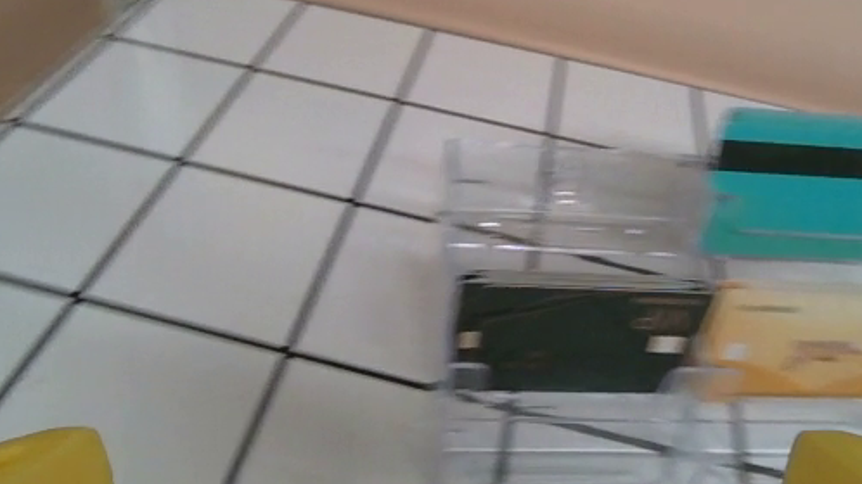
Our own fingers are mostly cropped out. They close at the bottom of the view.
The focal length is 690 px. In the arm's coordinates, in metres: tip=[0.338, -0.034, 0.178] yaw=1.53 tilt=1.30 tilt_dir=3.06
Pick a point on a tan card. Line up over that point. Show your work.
Tan card: at (823, 339)
Going straight down, the gripper lands: below the picture
Gap right in the picture ≈ 0.158 m
Gap up in the picture ≈ 0.110 m
Picture right, in the arm's axes = (cos(yaw), sin(yaw)) = (cos(1.53), sin(1.53)) = (0.041, 0.999)
Picture up, in the arm's axes = (-sin(yaw), cos(yaw)) = (-0.999, 0.041)
Move = gap right · picture right + gap up · picture up = 0.158 · (0.041, 0.999) + 0.110 · (-0.999, 0.041) = (-0.103, 0.162) m
Target = tip + move = (0.338, -0.034) + (-0.103, 0.162) = (0.235, 0.128) m
Distance to move = √((-0.103)² + 0.162²) = 0.192 m
Lined up to begin with (within 0.02 m)? 0.192 ≥ 0.02, so no
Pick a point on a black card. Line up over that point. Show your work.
Black card: at (580, 336)
Going straight down, the gripper lands: below the picture
Gap right in the picture ≈ 0.066 m
Gap up in the picture ≈ 0.107 m
Picture right, in the arm's axes = (cos(yaw), sin(yaw)) = (cos(1.53), sin(1.53)) = (0.041, 0.999)
Picture up, in the arm's axes = (-sin(yaw), cos(yaw)) = (-0.999, 0.041)
Move = gap right · picture right + gap up · picture up = 0.066 · (0.041, 0.999) + 0.107 · (-0.999, 0.041) = (-0.104, 0.070) m
Target = tip + move = (0.338, -0.034) + (-0.104, 0.070) = (0.234, 0.036) m
Distance to move = √((-0.104)² + 0.070²) = 0.125 m
Lined up to begin with (within 0.02 m)? 0.125 ≥ 0.02, so no
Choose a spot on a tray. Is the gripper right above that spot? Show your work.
Tray: at (580, 452)
Going straight down, the gripper lands: below the picture
Gap right in the picture ≈ 0.080 m
Gap up in the picture ≈ 0.093 m
Picture right, in the arm's axes = (cos(yaw), sin(yaw)) = (cos(1.53), sin(1.53)) = (0.041, 0.999)
Picture up, in the arm's axes = (-sin(yaw), cos(yaw)) = (-0.999, 0.041)
Move = gap right · picture right + gap up · picture up = 0.080 · (0.041, 0.999) + 0.093 · (-0.999, 0.041) = (-0.090, 0.084) m
Target = tip + move = (0.338, -0.034) + (-0.090, 0.084) = (0.248, 0.050) m
Distance to move = √((-0.090)² + 0.084²) = 0.123 m
Lined up (within 0.02 m)? 0.123 ≥ 0.02, so no
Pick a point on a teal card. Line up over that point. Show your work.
Teal card: at (814, 184)
Going straight down, the gripper lands: below the picture
Gap right in the picture ≈ 0.155 m
Gap up in the picture ≈ 0.157 m
Picture right, in the arm's axes = (cos(yaw), sin(yaw)) = (cos(1.53), sin(1.53)) = (0.041, 0.999)
Picture up, in the arm's axes = (-sin(yaw), cos(yaw)) = (-0.999, 0.041)
Move = gap right · picture right + gap up · picture up = 0.155 · (0.041, 0.999) + 0.157 · (-0.999, 0.041) = (-0.150, 0.161) m
Target = tip + move = (0.338, -0.034) + (-0.150, 0.161) = (0.188, 0.127) m
Distance to move = √((-0.150)² + 0.161²) = 0.220 m
Lined up to begin with (within 0.02 m)? 0.220 ≥ 0.02, so no
